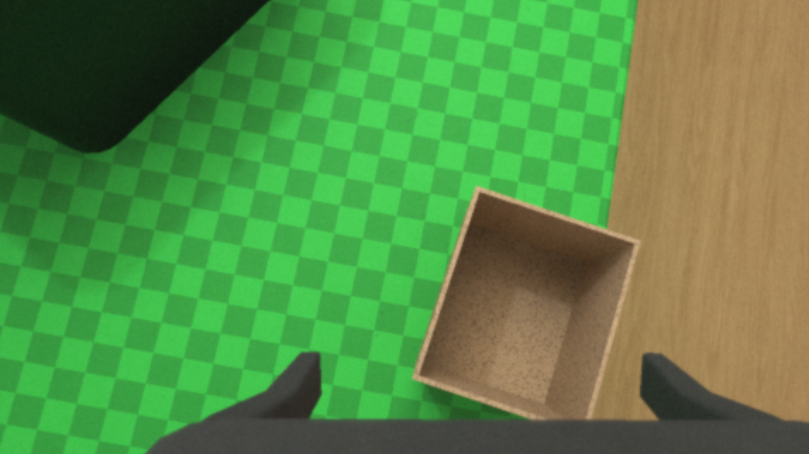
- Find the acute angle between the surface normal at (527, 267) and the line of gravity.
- around 0°
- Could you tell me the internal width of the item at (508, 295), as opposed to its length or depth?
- around 6.4 cm
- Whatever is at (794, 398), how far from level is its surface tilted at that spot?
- around 0°
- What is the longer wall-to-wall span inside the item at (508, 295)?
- around 7.3 cm
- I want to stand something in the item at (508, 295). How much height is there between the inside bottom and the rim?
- around 6.4 cm
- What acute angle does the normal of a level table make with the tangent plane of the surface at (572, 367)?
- around 0°
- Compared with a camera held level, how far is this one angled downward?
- around 80°
